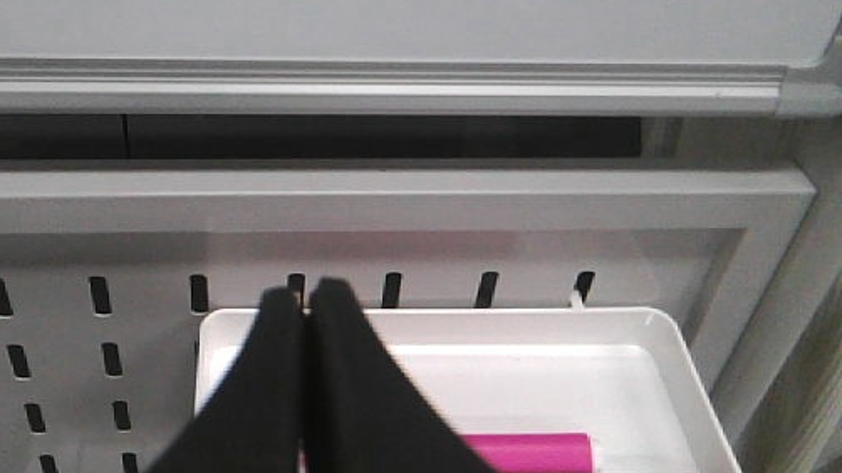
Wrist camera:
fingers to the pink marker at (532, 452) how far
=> Approximately 230 millimeters.
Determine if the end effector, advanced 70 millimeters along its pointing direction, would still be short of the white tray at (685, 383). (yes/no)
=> Yes.
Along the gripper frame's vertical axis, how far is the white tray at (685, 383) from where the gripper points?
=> 146 millimeters down.
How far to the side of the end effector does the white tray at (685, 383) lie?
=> 153 millimeters right.
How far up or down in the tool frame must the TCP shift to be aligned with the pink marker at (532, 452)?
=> 154 millimeters down.
